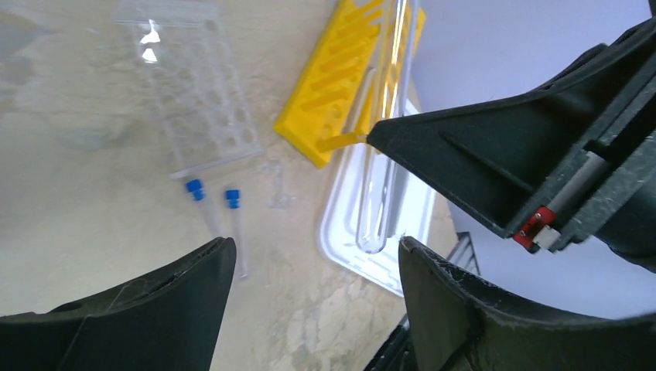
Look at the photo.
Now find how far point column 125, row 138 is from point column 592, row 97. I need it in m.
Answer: Around 0.290 m.
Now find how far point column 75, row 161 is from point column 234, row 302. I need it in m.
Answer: Around 0.170 m.
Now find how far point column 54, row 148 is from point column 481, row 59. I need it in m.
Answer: Around 0.546 m.
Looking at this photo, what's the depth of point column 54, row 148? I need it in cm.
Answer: 22.2 cm, roughly.
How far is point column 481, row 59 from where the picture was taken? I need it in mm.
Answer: Maybe 519 mm.
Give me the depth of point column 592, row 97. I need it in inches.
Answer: Its depth is about 5.2 in.
